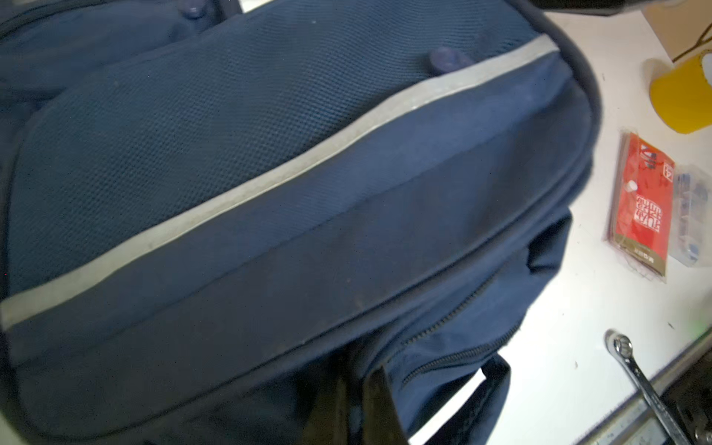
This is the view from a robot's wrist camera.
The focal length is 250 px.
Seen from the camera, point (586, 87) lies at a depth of 81 millimeters.
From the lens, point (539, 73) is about 82 millimeters away.
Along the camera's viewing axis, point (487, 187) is 74 millimeters out.
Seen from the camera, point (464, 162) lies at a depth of 80 millimeters.
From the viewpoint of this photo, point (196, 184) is 84 millimeters away.
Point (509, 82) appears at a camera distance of 81 millimeters.
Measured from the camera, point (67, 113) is 98 millimeters away.
